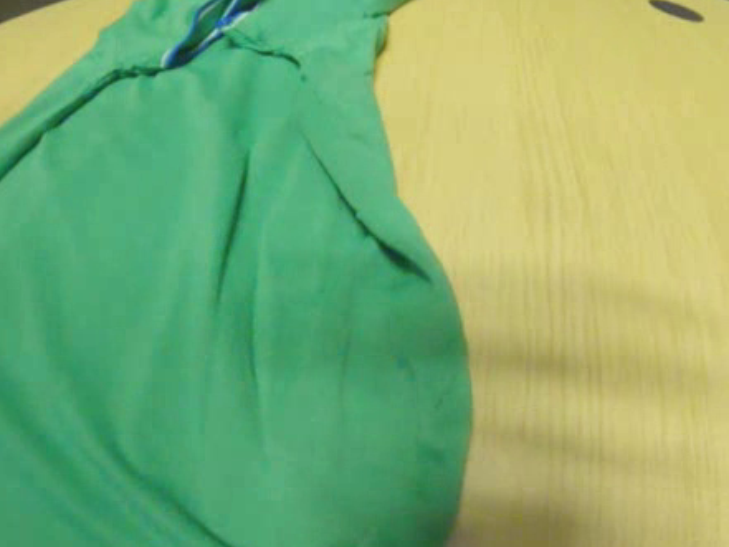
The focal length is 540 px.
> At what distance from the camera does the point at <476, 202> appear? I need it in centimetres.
21.3cm
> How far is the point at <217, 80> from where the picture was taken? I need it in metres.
0.290m
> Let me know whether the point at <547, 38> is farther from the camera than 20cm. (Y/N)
Y
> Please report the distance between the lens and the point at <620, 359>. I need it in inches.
6.4in
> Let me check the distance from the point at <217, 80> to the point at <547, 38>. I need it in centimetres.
21.5cm
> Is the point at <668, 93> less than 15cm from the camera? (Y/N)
N
